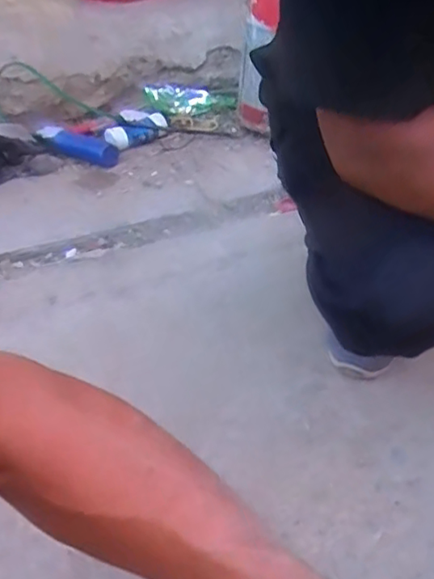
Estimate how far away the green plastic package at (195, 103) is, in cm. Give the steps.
Endpoints: (146, 100), (236, 100)
Physical span ≈ 26.0 cm
Span in pixels = 236 − 146 = 90 px
Focal length ≈ 590 px
Distance = focal length × physical span ÷ span in pixels = 590 × 26.0 ÷ 90 = 170.4 cm
